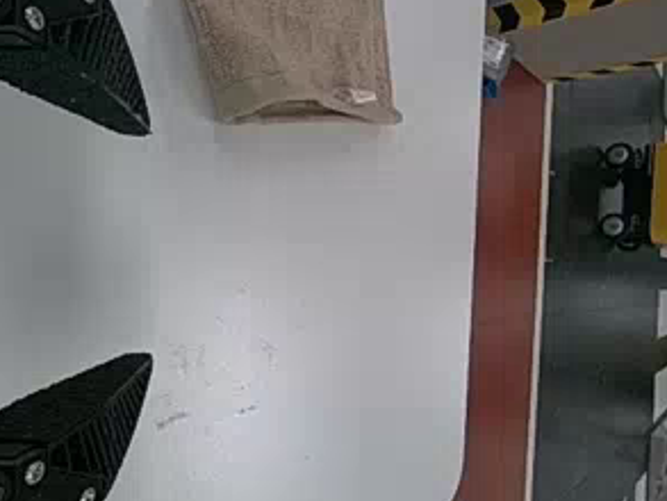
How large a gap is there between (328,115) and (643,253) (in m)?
5.443

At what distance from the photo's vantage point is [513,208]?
99.43 inches

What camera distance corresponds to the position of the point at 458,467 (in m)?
0.489

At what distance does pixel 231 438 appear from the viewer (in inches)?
11.30

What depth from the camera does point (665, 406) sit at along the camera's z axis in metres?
5.987

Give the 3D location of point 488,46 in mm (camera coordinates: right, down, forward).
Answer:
(630, -832, 1985)

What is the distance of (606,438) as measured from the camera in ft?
13.098

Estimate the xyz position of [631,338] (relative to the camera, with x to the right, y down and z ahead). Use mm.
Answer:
(2784, 819, 4571)

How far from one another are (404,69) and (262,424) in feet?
0.941

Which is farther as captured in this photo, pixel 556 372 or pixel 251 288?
pixel 556 372

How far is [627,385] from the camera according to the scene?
4451mm

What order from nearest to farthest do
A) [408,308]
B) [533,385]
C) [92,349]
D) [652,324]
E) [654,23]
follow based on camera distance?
[92,349]
[408,308]
[654,23]
[533,385]
[652,324]

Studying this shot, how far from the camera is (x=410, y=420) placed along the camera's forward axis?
42.3 cm

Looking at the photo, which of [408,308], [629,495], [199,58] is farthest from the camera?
[629,495]

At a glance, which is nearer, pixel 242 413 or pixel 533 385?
pixel 242 413

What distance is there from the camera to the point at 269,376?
1.007 feet

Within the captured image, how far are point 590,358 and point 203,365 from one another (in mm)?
3948

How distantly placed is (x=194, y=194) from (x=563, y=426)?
3.554 metres

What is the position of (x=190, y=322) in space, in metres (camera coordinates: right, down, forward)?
(-0.076, 0.038, 0.264)

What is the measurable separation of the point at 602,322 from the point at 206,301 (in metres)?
4.208

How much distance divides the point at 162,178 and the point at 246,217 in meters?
0.056

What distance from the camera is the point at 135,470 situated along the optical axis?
0.245 m

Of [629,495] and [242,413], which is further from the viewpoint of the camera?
[629,495]
